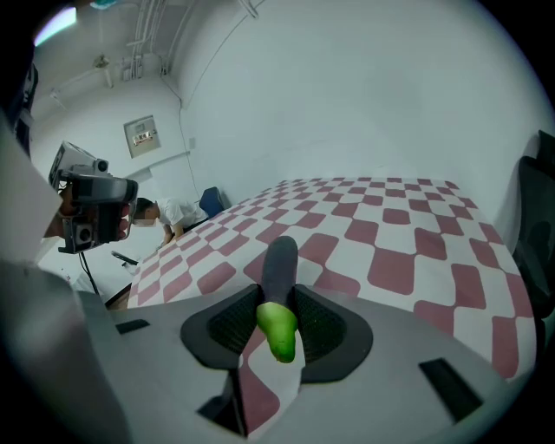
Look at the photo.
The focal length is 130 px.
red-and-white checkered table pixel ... x=389, y=251
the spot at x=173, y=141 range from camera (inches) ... 57
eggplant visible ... YES
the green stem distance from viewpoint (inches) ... 3
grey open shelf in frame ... NO
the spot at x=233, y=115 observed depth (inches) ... 36
